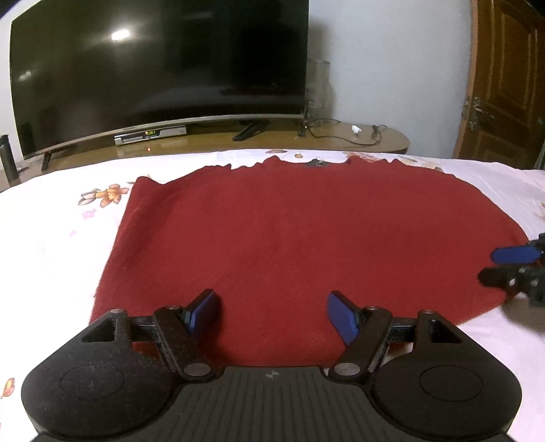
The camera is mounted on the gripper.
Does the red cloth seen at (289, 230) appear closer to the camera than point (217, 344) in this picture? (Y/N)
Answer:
N
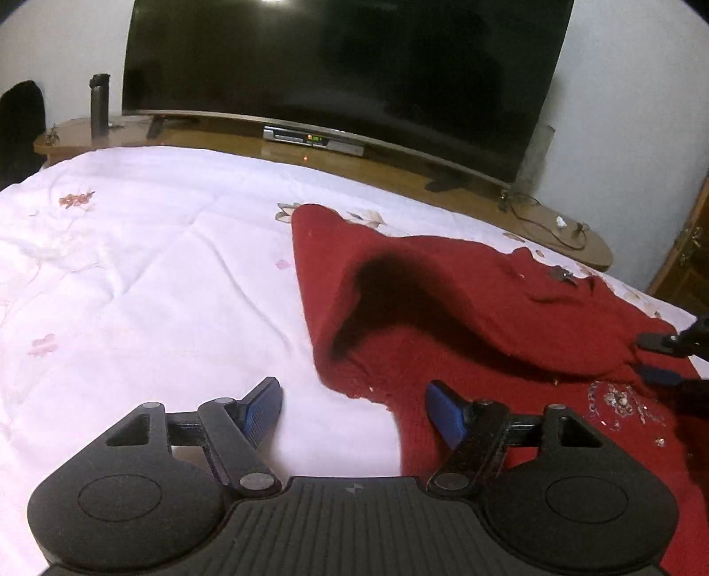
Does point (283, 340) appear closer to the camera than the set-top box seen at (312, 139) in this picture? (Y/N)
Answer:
Y
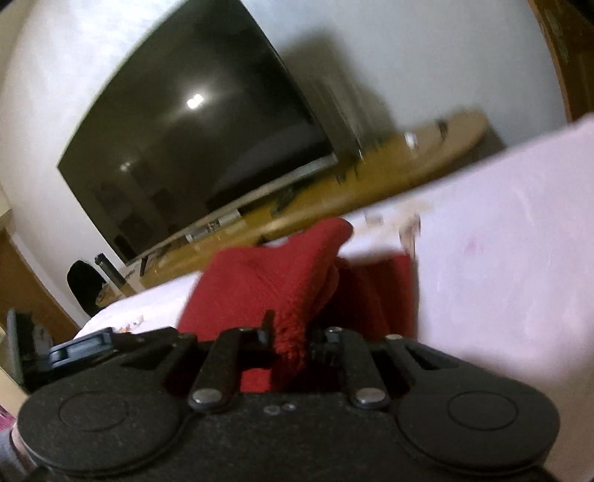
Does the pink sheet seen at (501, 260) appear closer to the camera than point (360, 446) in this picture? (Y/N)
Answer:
N
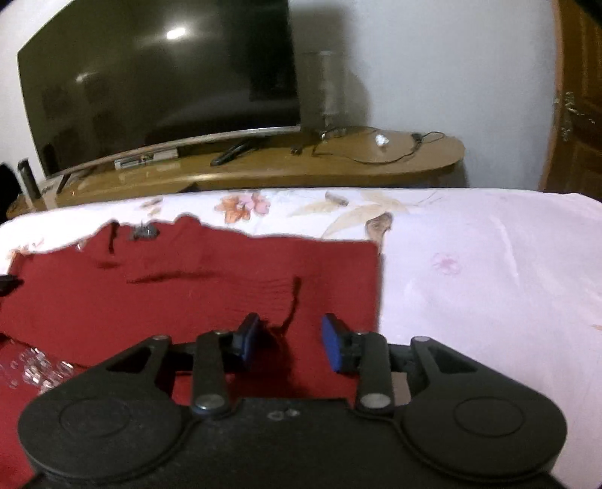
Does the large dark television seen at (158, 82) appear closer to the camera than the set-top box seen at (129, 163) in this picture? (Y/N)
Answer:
Y
